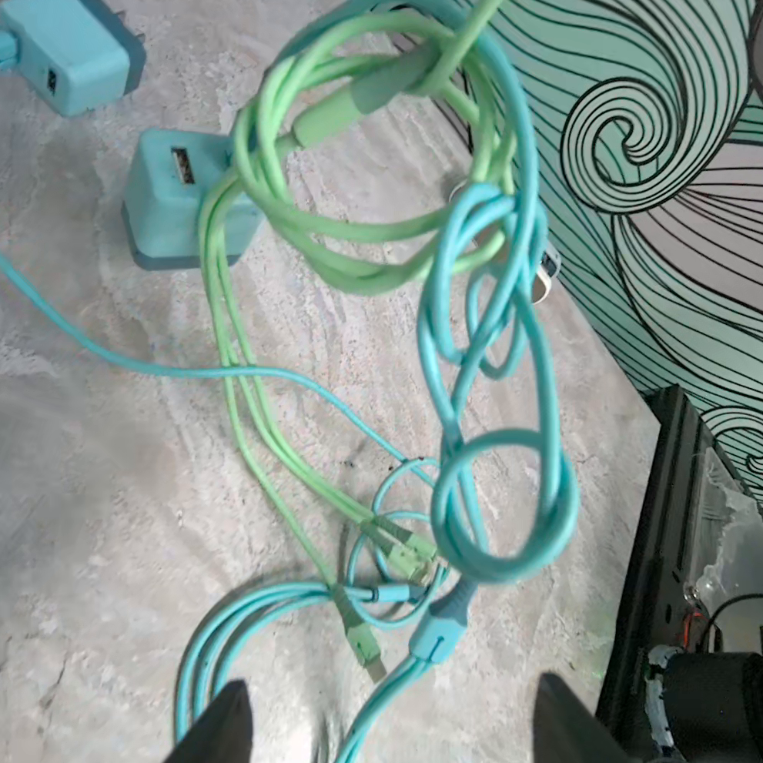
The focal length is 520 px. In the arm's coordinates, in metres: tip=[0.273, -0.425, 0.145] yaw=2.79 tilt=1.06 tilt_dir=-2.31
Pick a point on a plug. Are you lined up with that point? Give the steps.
Plug: pixel (79, 60)
Spot straight below the gripper: (186, 697)
Error right in the picture ≈ -0.093 m
Error up in the picture ≈ 0.231 m
Picture right, in the arm's axes = (cos(yaw), sin(yaw)) = (cos(2.79), sin(2.79)) = (-0.939, 0.344)
Picture up, in the arm's axes = (-sin(yaw), cos(yaw)) = (-0.344, -0.939)
Move = error right × picture right + error up × picture up = -0.093 × (-0.939, 0.344) + 0.231 × (-0.344, -0.939) = (0.008, -0.249) m
New position = tip + move = (0.273, -0.425) + (0.008, -0.249) = (0.281, -0.674) m
Length of the move = √(0.008² + (-0.249)²) = 0.249 m
Lined up (within 0.02 m)? 0.249 ≥ 0.02, so no
